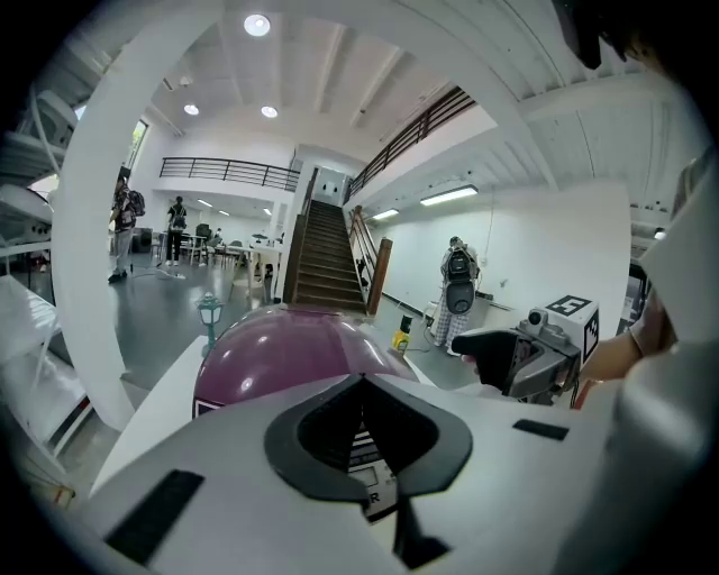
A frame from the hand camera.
[request] I'd like the distance from the camera to the surface at (426, 352). [metres] A rough figure will do.
[reply] 2.0
[request] how far is it the surface at (426, 352) to the surface at (297, 289)
[metres] A rough figure will do.
[reply] 2.1
[request] When you look at this picture and think about how far things are from the camera, which would you say is nearer, the surface at (297, 289) or the surface at (330, 274)?
[reply] surface at (297, 289)
